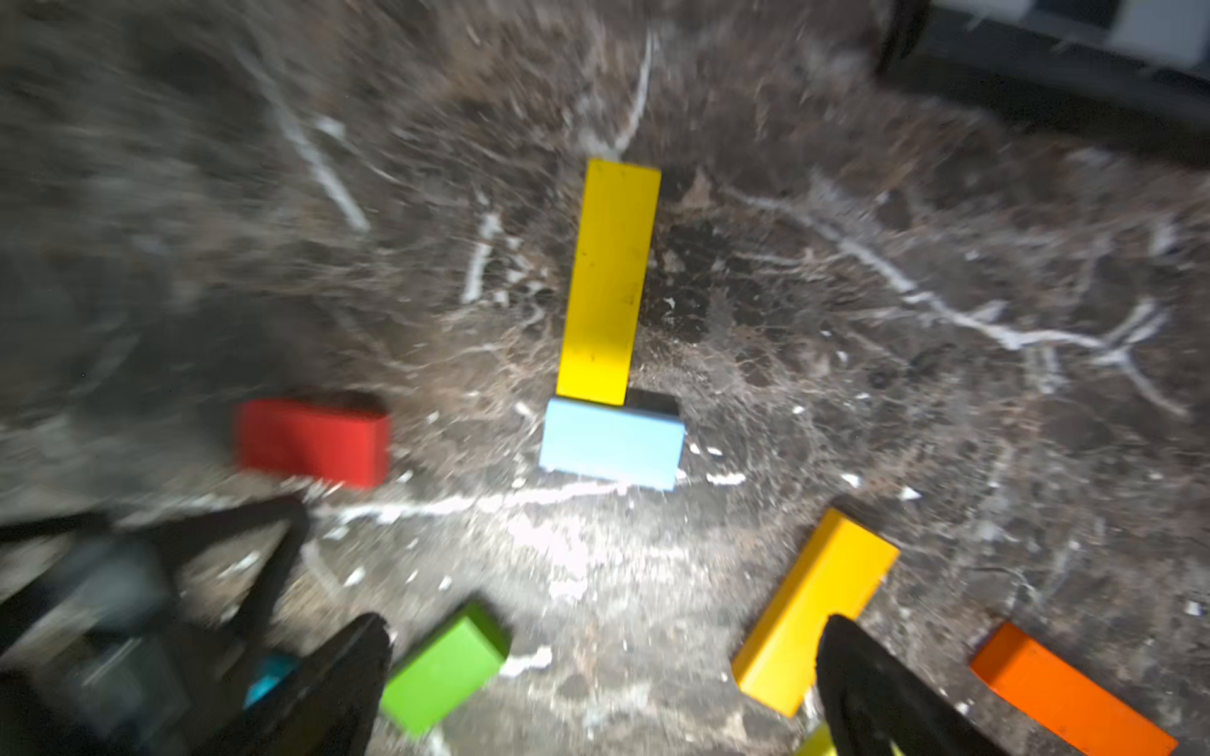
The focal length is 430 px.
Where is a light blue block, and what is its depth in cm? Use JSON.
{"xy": [619, 445], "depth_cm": 18.2}
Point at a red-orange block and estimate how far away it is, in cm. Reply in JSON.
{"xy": [296, 436], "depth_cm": 18.8}
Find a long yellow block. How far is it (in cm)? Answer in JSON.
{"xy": [619, 187], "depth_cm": 17.0}
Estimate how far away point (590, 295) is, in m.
0.176
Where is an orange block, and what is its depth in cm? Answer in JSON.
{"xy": [1031, 678], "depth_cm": 19.9}
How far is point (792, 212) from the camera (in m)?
0.183
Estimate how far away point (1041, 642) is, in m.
0.207
